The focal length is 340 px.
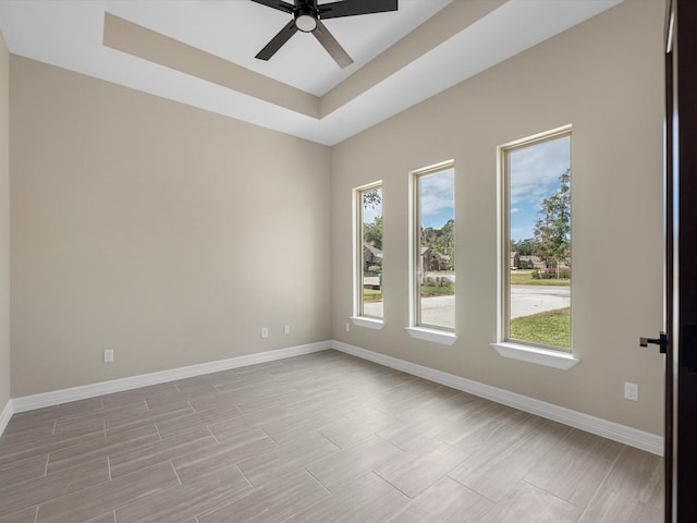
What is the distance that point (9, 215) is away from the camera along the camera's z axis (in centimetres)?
291

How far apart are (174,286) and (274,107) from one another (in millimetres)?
2354

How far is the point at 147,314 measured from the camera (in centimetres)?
362

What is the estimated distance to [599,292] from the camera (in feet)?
8.21

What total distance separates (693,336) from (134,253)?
411 centimetres

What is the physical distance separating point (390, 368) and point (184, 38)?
4.10 meters

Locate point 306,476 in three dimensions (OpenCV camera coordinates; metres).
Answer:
(-0.26, 1.31, 2.05)

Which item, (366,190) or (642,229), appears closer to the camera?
(642,229)

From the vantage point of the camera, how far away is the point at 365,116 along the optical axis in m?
4.18

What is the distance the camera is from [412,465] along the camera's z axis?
84.5 inches

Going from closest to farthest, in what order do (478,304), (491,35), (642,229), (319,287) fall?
(642,229), (491,35), (478,304), (319,287)

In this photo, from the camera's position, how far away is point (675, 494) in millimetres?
702

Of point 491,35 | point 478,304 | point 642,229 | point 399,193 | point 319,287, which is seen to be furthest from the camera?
point 319,287

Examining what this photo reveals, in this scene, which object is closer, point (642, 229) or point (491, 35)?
point (642, 229)

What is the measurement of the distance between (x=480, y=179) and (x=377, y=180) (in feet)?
5.00

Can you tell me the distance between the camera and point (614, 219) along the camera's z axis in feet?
7.98

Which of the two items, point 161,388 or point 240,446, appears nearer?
point 240,446

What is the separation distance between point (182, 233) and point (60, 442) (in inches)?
85.0

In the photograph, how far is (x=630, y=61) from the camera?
2.36 metres

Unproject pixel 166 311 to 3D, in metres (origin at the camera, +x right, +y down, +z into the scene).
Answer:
(-2.02, 0.55, 3.74)

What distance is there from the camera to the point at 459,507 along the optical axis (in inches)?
70.2

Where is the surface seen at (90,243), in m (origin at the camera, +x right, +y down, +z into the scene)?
(-2.53, -0.18, 3.30)

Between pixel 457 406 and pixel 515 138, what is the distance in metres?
2.43
